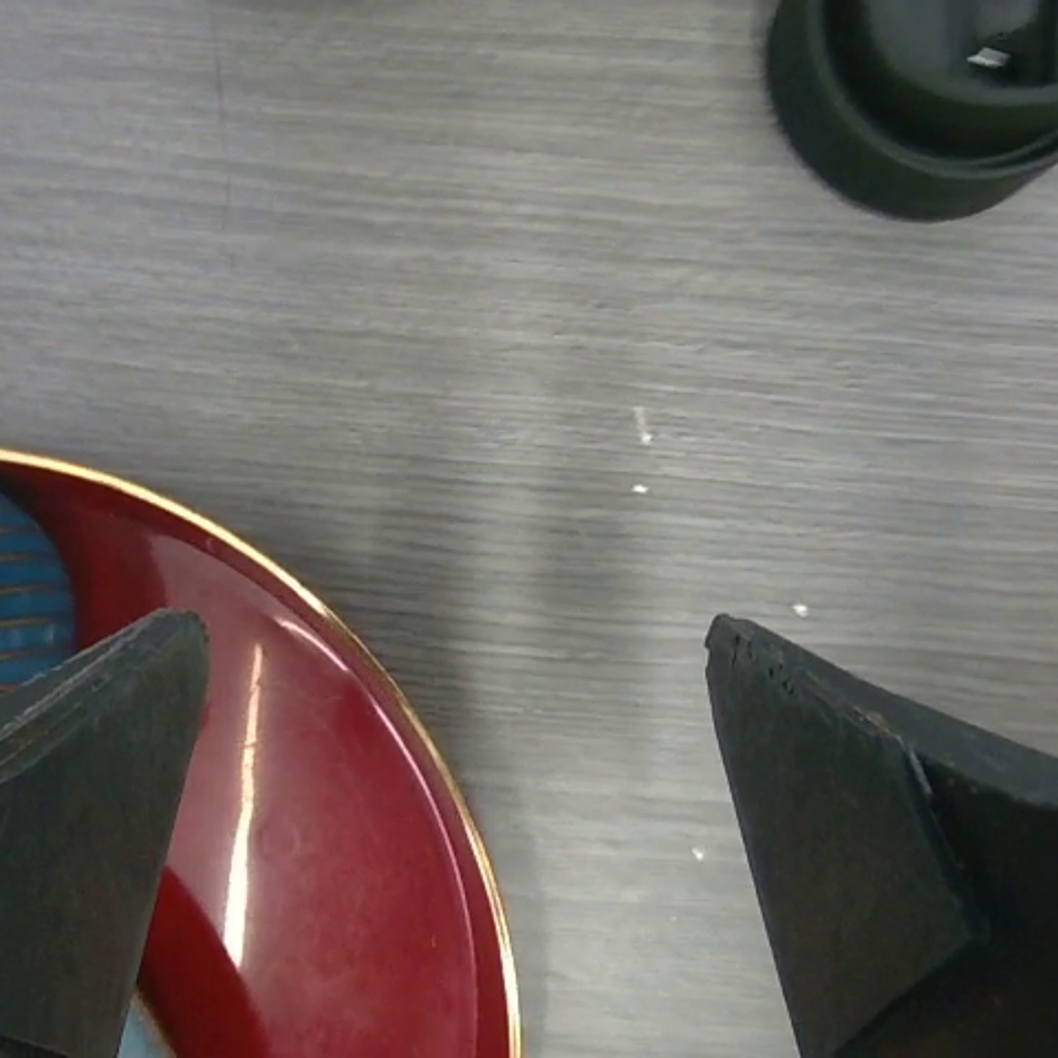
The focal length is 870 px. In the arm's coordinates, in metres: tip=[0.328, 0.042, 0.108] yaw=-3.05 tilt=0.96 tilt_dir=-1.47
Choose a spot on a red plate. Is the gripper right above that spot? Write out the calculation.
Red plate: pixel (320, 882)
Spot straight below the gripper: (465, 626)
Error right in the image ≈ -0.038 m
Error up in the image ≈ -0.068 m
Image right, in the arm's axes = (cos(yaw), sin(yaw)) = (cos(-3.05), sin(-3.05)) = (-0.996, -0.091)
Image up, in the arm's axes = (-sin(yaw), cos(yaw)) = (0.091, -0.996)
Move = error right · image right + error up · image up = -0.038 · (-0.996, -0.091) + (-0.068) · (0.091, -0.996) = (0.032, 0.071) m
Goal = tip + move = (0.328, 0.042) + (0.032, 0.071) = (0.360, 0.113) m
Length of the move = √(0.032² + 0.071²) = 0.078 m
Lined up (within 0.02 m)? 0.078 ≥ 0.02, so no
